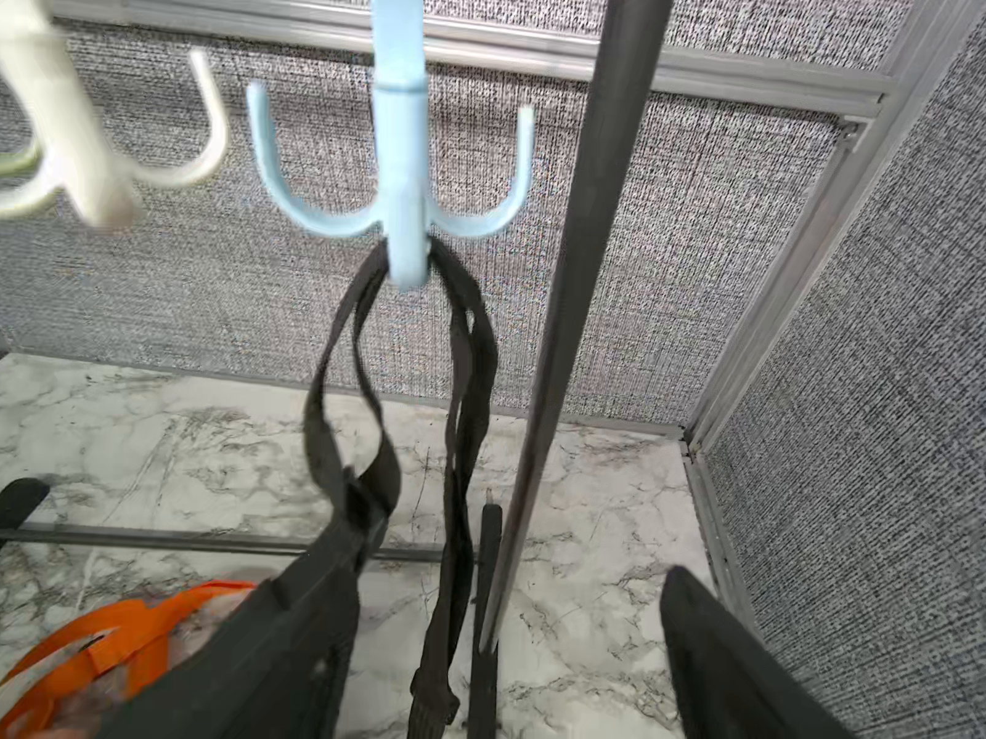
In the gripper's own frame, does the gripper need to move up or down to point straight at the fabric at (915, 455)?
down

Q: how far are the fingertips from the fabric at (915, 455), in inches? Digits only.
17.1

